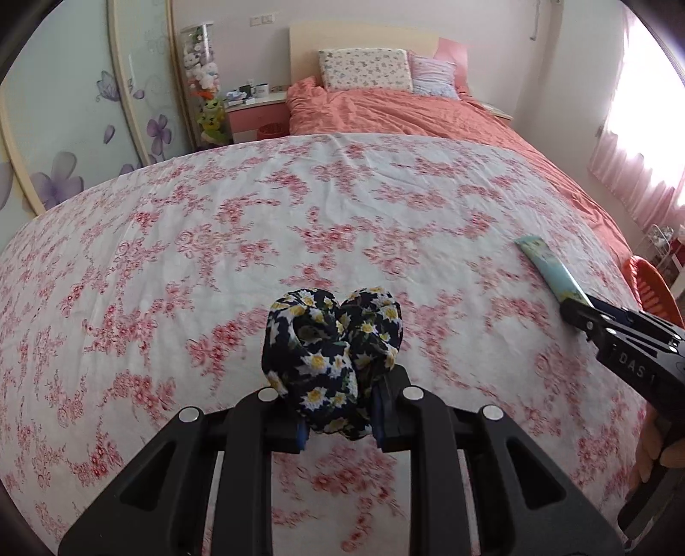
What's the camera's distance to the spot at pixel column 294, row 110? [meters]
1.219 m
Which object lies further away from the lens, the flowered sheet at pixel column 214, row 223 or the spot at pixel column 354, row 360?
The flowered sheet at pixel column 214, row 223
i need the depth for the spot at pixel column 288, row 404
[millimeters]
73 mm
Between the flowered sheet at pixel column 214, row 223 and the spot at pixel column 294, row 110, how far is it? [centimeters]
134.2 cm
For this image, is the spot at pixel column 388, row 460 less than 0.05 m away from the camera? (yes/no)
No
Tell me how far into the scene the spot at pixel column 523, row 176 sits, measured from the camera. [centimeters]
30.0 cm
